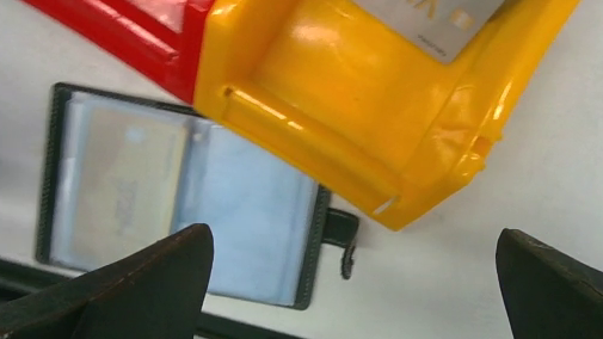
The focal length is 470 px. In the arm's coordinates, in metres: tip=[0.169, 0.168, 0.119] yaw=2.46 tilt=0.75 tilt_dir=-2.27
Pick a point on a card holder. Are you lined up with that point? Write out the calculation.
Card holder: at (139, 170)
Spot straight below the gripper: (353, 193)
Offset right in the picture ≈ -0.116 m
Offset up in the picture ≈ 0.009 m
Picture right, in the arm's axes = (cos(yaw), sin(yaw)) = (cos(2.46), sin(2.46)) = (-0.777, 0.630)
Picture up, in the arm's axes = (-sin(yaw), cos(yaw)) = (-0.630, -0.777)
Move = offset right × picture right + offset up × picture up = -0.116 × (-0.777, 0.630) + 0.009 × (-0.630, -0.777) = (0.084, -0.080) m
New position = tip + move = (0.169, 0.168) + (0.084, -0.080) = (0.253, 0.088) m
Distance to move = √(0.084² + (-0.080)²) = 0.116 m
Lined up (within 0.02 m)? 0.116 ≥ 0.02, so no
